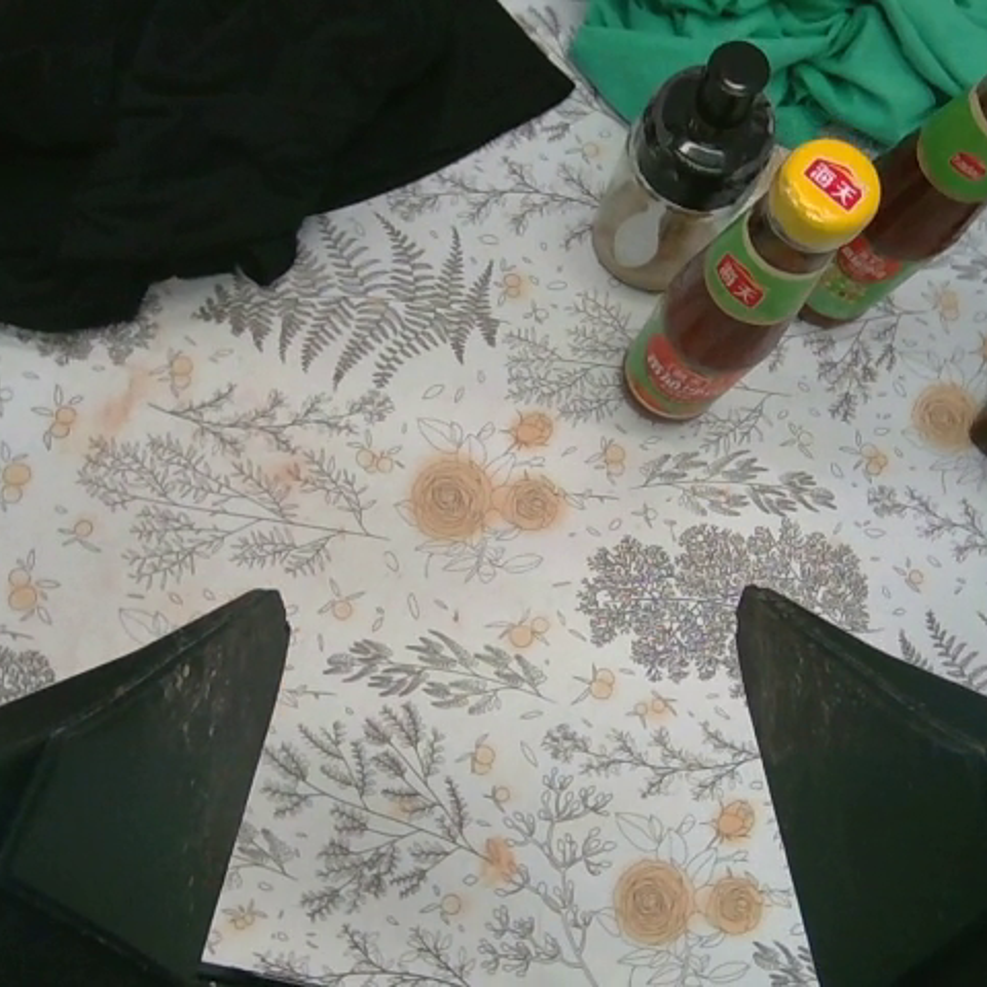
**Question:** the yellow cap @ x=825, y=196 how wide
**Answer:** It's about 3.3 centimetres across.

**Question:** I want to know how far the bottle @ x=942, y=173 is from the camera.
**Answer:** That's 32.1 centimetres.

